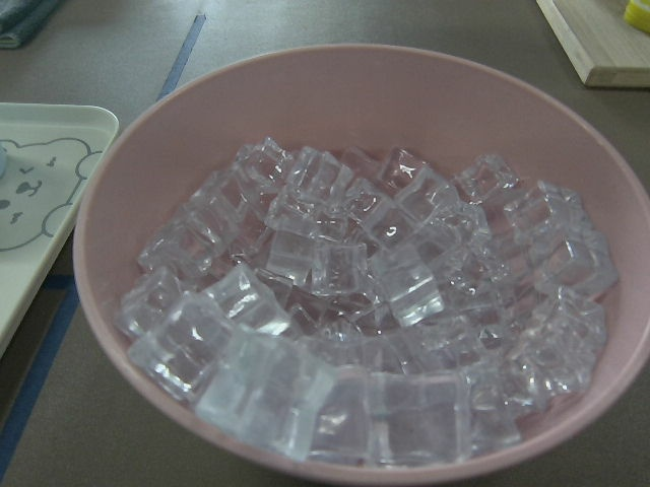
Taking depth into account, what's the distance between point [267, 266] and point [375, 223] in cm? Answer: 6 cm
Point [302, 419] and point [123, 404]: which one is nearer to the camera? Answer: point [302, 419]
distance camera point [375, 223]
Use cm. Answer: 23 cm
